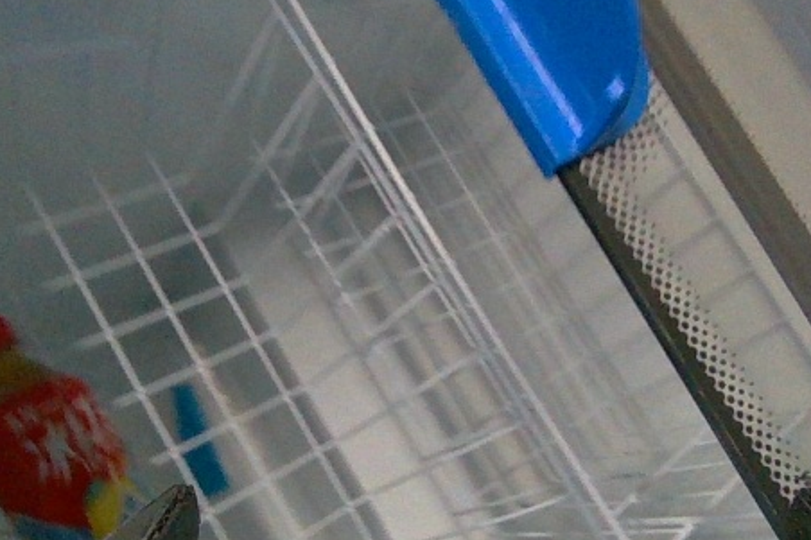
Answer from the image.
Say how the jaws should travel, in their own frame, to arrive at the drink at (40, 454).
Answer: 19.2 centimeters left, 14.0 centimeters down, 19.1 centimeters forward
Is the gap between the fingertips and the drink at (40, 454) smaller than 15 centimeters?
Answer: No
